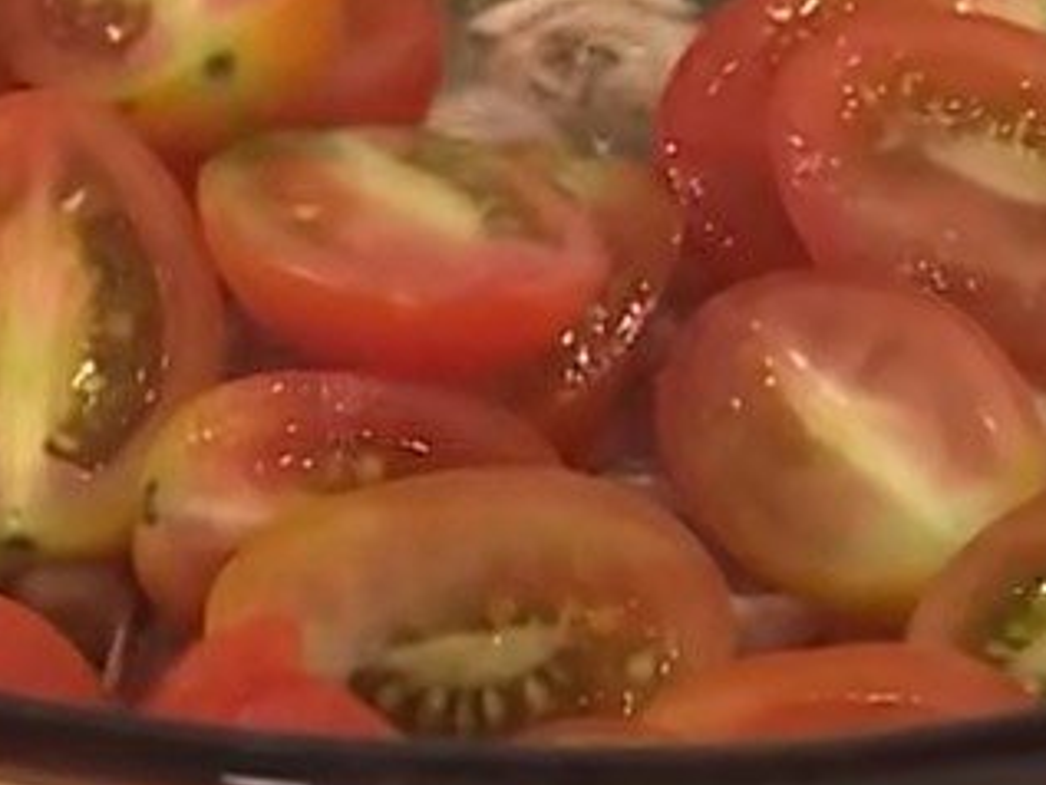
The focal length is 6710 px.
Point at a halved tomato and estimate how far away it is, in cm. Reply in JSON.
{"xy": [486, 601], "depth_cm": 45.2}
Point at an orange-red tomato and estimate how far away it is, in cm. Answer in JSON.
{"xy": [1021, 196], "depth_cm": 52.4}
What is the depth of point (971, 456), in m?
0.493
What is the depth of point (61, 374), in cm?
49.9
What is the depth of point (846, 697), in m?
0.431
